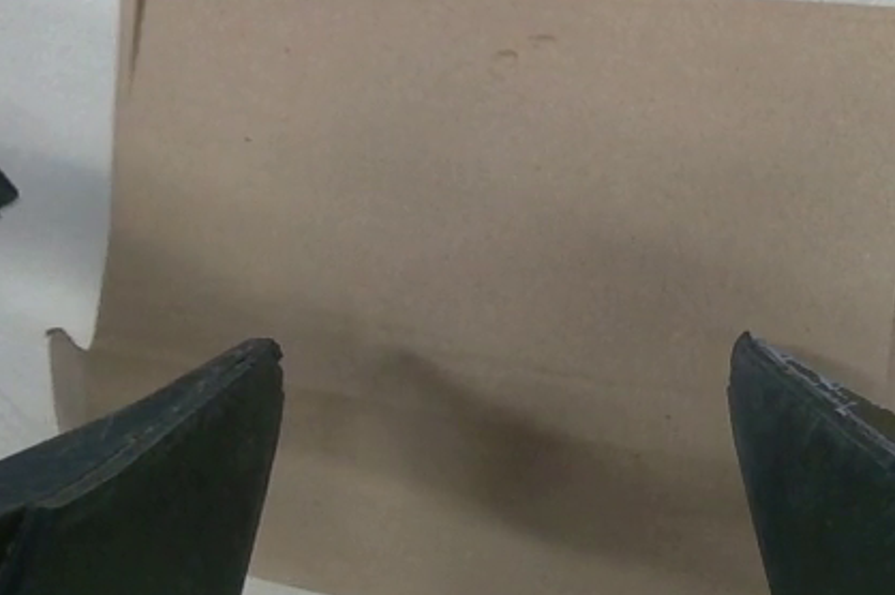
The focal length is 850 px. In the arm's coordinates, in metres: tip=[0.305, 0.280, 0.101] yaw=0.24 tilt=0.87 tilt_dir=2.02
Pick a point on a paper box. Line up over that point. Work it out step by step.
Paper box: pixel (504, 210)
Where the gripper would land: (536, 336)
Offset right in the picture ≈ -0.007 m
Offset up in the picture ≈ 0.026 m
Picture right, in the arm's axes = (cos(yaw), sin(yaw)) = (cos(0.24), sin(0.24)) = (0.971, 0.238)
Picture up, in the arm's axes = (-sin(yaw), cos(yaw)) = (-0.238, 0.971)
Move = offset right × picture right + offset up × picture up = -0.007 × (0.971, 0.238) + 0.026 × (-0.238, 0.971) = (-0.013, 0.024) m
Goal = tip + move = (0.305, 0.280) + (-0.013, 0.024) = (0.292, 0.304) m
Distance to move = √((-0.013)² + 0.024²) = 0.027 m
Lined up to begin with (within 0.02 m)? 0.027 ≥ 0.02, so no
